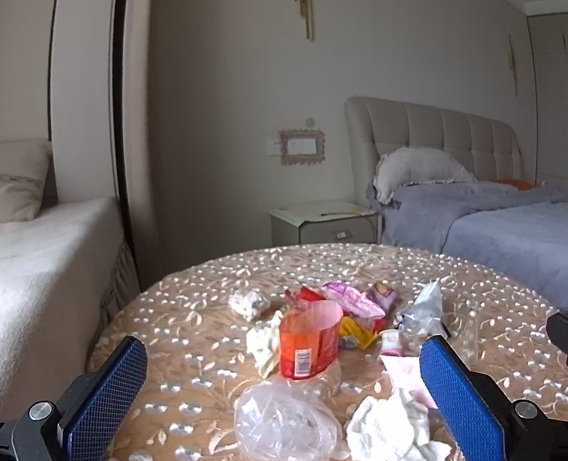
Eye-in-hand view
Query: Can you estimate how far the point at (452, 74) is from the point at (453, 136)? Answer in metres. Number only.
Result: 0.518
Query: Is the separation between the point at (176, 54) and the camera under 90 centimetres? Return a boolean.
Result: false
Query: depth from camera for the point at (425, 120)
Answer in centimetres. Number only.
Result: 199.4
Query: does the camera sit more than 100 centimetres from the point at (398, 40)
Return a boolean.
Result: true
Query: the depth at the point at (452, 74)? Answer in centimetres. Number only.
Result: 210.8
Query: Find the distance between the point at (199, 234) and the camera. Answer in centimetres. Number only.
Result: 168.8
